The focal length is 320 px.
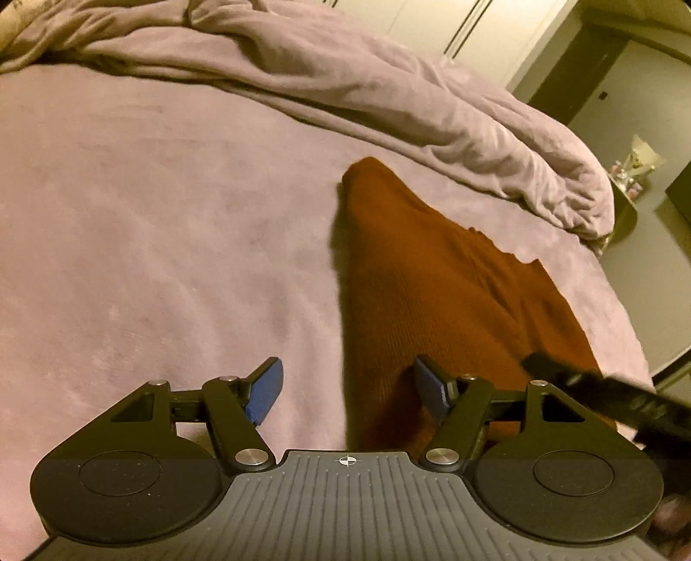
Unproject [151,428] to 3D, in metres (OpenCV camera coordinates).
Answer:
(-0.048, 0.035, 0.063)

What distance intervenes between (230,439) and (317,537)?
3.5 centimetres

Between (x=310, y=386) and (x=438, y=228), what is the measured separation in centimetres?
16.4

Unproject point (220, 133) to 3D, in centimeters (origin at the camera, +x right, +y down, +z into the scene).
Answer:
(-13.4, -16.2, 29.9)

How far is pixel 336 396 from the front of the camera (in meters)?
0.176

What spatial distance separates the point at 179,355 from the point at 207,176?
6.56 inches

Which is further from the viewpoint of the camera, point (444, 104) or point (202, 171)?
point (444, 104)

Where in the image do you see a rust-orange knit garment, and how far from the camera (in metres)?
[436, 297], 0.193 metres

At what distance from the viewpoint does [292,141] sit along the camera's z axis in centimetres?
34.7

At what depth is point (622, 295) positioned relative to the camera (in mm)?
1505

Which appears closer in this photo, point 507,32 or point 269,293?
point 269,293

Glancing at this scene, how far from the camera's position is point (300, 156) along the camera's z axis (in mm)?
331

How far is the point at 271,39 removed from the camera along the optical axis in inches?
13.92

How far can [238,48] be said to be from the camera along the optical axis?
0.363m

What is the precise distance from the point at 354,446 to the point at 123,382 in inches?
4.95

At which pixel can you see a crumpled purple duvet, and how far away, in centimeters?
(388, 86), 40.5 centimeters

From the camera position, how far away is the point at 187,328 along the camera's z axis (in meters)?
0.166

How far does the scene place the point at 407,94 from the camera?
41.5 centimetres

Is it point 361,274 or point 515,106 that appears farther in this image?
point 515,106
